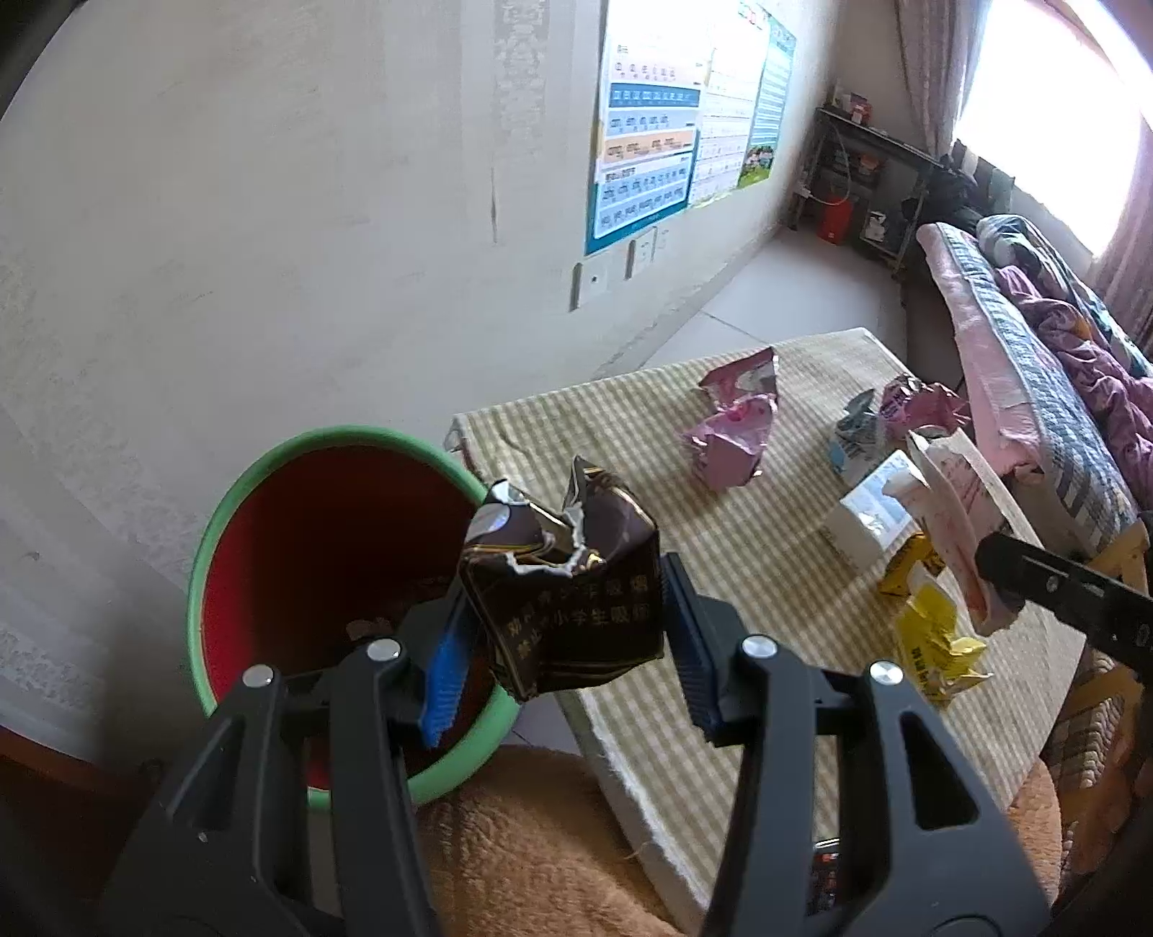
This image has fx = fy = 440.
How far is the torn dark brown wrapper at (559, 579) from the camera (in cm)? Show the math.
Physical size ~ 4.6 cm
Endpoints: (474, 607), (659, 548)
Size in the image = sqrt((659 - 474)**2 + (607 - 548)**2) = 194 px
Depth = focal length * physical size / size in the image = 440 * 4.6 / 194 = 10.4 cm
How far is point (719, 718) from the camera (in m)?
0.061
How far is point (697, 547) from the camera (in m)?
0.289
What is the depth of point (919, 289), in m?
1.498
